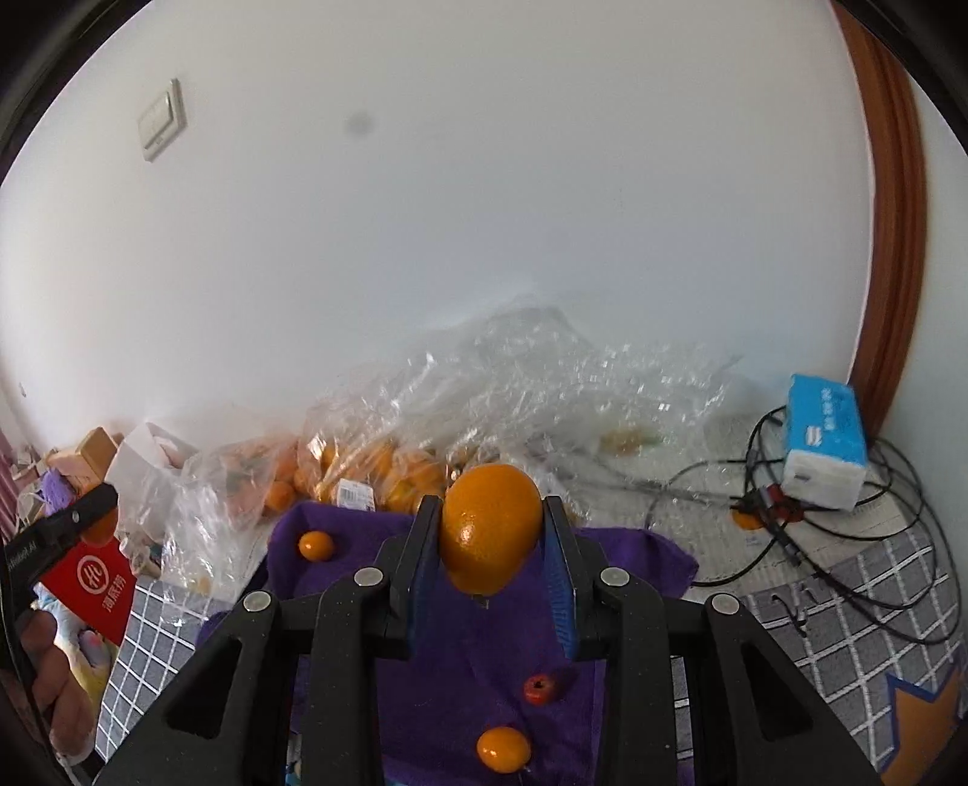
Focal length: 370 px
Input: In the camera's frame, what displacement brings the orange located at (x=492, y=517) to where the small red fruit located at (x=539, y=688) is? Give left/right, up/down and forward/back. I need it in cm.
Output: right by 3.0; down by 14.3; forward by 8.4
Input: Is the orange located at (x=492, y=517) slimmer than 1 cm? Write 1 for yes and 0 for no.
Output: 0
